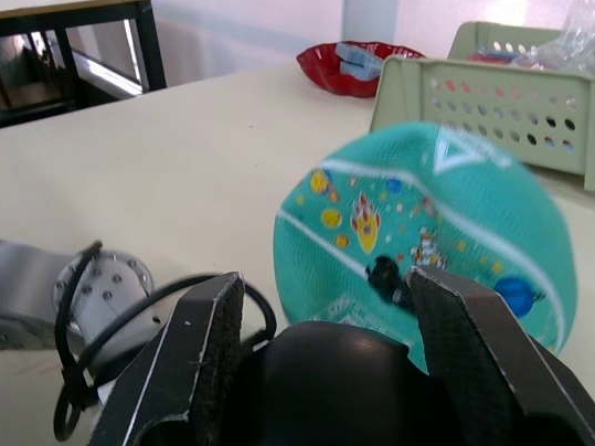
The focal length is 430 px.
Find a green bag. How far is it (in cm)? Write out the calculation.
Pixel: (417, 194)
Endpoints: (275, 264), (566, 227)
Size in the image = √((566 − 275)² + (264 − 227)²) = 293 px
True size ≈ 16.3 cm
Distance from the camera = focal length × true size / size in the image = 430 × 16.3 / 293 = 23.9 cm
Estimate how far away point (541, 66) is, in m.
0.482
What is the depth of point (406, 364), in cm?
8.1
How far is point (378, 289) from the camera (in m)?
0.252
